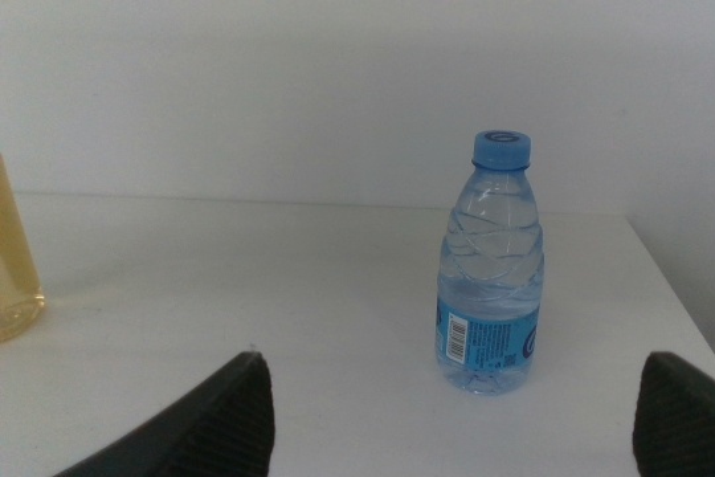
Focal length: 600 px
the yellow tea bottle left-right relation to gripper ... Left.
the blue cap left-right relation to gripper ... Right.
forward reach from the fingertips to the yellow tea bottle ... 29 cm.
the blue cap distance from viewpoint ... 33 cm.
